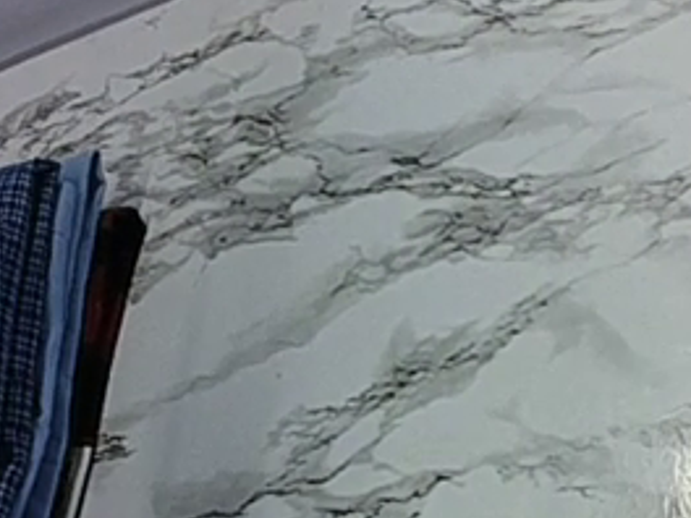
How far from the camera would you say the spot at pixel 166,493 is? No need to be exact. About 36cm from the camera.
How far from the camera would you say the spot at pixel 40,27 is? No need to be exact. About 65cm from the camera.
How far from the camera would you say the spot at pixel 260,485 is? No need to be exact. About 35cm from the camera.
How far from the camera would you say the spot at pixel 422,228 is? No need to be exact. About 38cm from the camera.
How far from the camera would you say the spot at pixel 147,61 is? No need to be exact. About 55cm from the camera.
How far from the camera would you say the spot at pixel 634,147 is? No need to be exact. About 35cm from the camera.
